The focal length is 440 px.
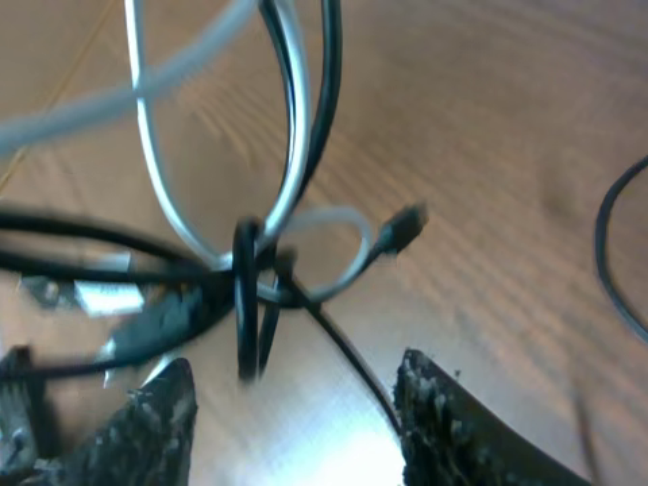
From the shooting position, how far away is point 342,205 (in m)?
0.358

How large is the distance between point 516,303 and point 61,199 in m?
0.623

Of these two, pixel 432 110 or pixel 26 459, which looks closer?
pixel 432 110

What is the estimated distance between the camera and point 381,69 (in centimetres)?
37.6

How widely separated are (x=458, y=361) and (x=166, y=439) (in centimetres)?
24.2

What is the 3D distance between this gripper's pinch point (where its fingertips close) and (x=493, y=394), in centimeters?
21.3

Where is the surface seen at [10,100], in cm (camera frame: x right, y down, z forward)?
(-53.0, -24.1, 68.9)

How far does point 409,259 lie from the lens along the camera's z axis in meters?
0.318

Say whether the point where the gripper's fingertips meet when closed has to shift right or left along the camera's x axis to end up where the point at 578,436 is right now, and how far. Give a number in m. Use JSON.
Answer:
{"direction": "right", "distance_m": 0.143}

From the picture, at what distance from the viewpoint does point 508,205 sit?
29.4cm

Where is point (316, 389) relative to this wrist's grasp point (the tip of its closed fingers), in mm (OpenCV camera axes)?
(3, 75, 233)

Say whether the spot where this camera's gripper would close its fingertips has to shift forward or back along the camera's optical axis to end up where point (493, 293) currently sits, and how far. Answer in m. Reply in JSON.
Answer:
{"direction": "forward", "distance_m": 0.190}

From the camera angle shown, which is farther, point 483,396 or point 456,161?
point 456,161

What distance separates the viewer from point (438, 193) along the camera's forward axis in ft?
1.054

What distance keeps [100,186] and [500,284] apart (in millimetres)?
511

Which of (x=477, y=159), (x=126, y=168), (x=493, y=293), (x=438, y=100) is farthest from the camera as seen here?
(x=126, y=168)

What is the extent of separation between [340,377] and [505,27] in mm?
281

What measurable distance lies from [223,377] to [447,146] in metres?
0.262

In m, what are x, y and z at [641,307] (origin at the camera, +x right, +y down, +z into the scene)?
(0.167, 0.034, 0.246)

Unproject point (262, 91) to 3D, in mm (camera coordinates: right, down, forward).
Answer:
(-64, -157, 448)

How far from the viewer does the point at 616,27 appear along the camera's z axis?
0.951 feet

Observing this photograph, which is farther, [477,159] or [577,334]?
[477,159]

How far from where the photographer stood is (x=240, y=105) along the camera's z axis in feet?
1.506

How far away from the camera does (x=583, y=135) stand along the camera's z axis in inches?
11.12

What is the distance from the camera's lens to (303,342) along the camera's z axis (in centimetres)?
34.5

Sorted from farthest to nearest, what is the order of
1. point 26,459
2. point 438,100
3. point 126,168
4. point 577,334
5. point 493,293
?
point 126,168, point 26,459, point 438,100, point 493,293, point 577,334

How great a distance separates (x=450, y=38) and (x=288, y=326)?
10.25 inches
